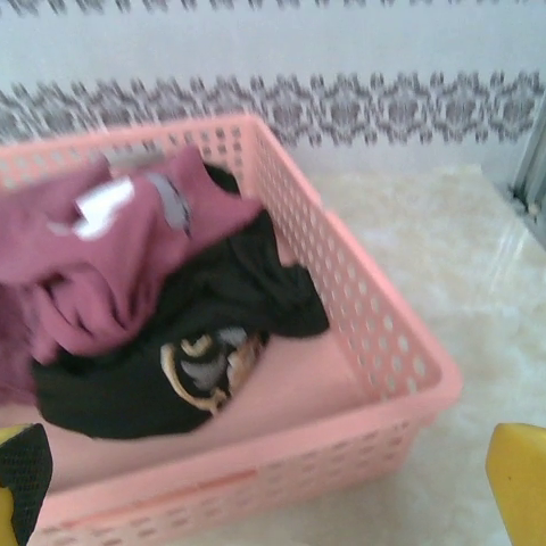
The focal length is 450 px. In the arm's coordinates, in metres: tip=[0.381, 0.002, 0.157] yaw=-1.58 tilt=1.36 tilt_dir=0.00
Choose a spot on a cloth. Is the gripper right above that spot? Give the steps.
Cloth: pixel (65, 261)
Going straight down, the gripper lands: below the image
Error right in the image ≈ -0.090 m
Error up in the image ≈ 0.108 m
Image right, in the arm's axes = (cos(yaw), sin(yaw)) = (cos(-1.58), sin(-1.58)) = (-0.009, -1.000)
Image up, in the arm's axes = (-sin(yaw), cos(yaw)) = (1.000, -0.009)
Move = error right × image right + error up × image up = -0.090 × (-0.009, -1.000) + 0.108 × (1.000, -0.009) = (0.109, 0.089) m
New position = tip + move = (0.381, 0.002) + (0.109, 0.089) = (0.490, 0.091) m
Length of the move = √(0.109² + 0.089²) = 0.141 m
Lined up (within 0.02 m)? 0.141 ≥ 0.02, so no
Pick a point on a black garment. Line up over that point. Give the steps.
Black garment: pixel (121, 393)
Going straight down, the gripper lands: below the image
Error right in the image ≈ -0.081 m
Error up in the image ≈ 0.095 m
Image right, in the arm's axes = (cos(yaw), sin(yaw)) = (cos(-1.58), sin(-1.58)) = (-0.009, -1.000)
Image up, in the arm's axes = (-sin(yaw), cos(yaw)) = (1.000, -0.009)
Move = error right × image right + error up × image up = -0.081 × (-0.009, -1.000) + 0.095 × (1.000, -0.009) = (0.096, 0.080) m
New position = tip + move = (0.381, 0.002) + (0.096, 0.080) = (0.477, 0.082) m
Length of the move = √(0.096² + 0.080²) = 0.125 m
Lined up to begin with (within 0.02 m)? 0.125 ≥ 0.02, so no
